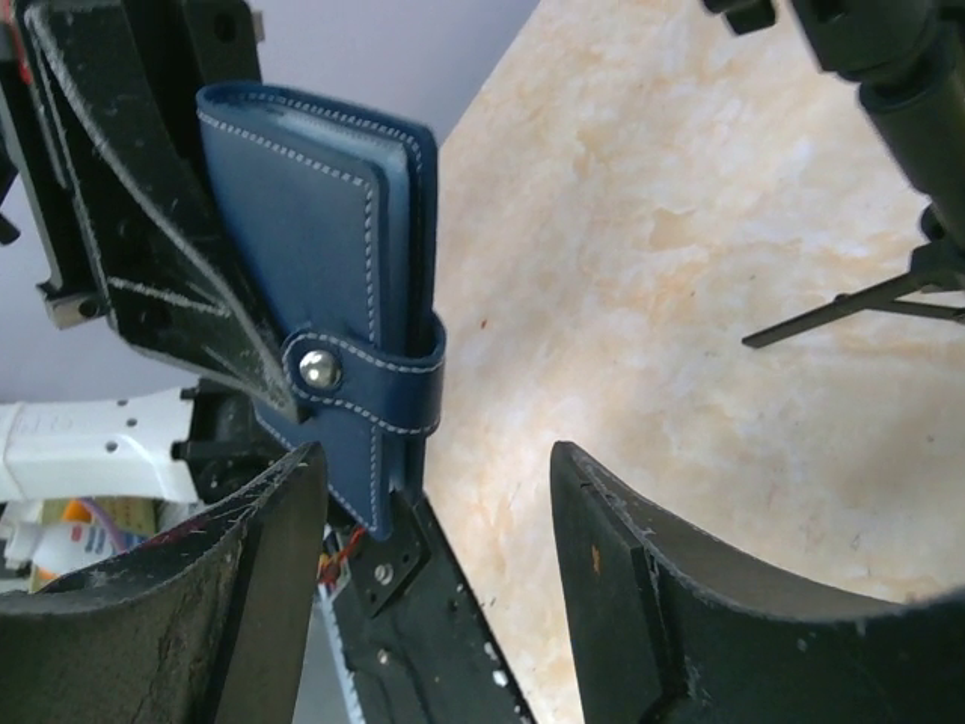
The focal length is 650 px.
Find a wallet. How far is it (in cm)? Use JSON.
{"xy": [320, 165], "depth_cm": 13.6}
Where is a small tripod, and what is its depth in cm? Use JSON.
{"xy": [900, 46], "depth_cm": 13.0}
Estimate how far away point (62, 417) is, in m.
0.412
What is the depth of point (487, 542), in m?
0.412
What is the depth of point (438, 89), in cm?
67.5
